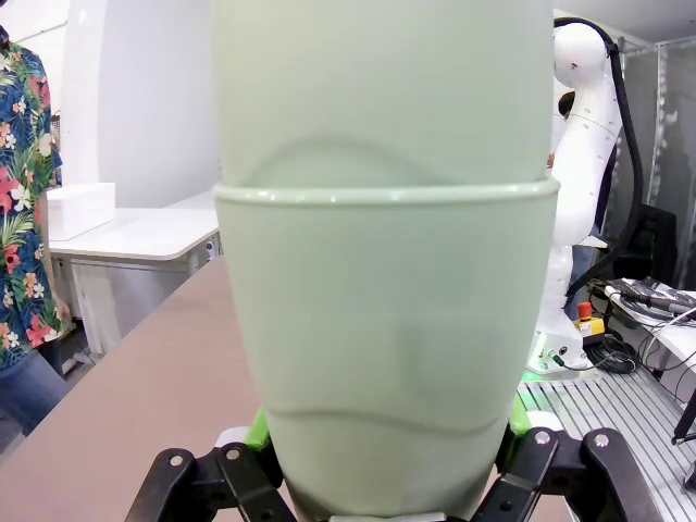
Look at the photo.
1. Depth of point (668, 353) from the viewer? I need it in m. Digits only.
0.720
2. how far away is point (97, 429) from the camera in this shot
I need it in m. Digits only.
0.368
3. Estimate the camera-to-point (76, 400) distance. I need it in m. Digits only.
0.406
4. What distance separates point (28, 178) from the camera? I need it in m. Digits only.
0.568
